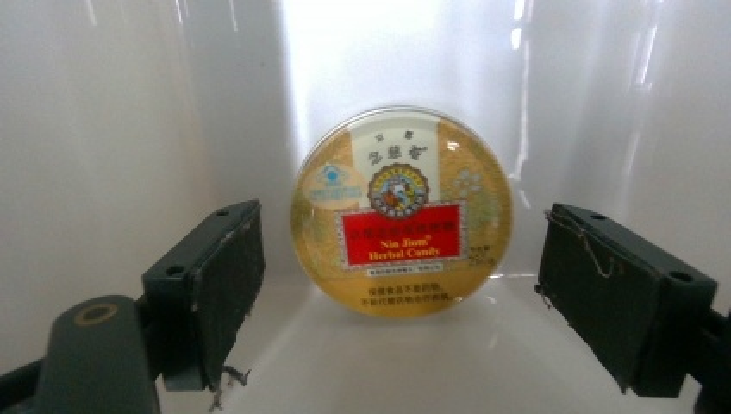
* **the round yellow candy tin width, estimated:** 0.069 m
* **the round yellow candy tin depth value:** 0.117 m
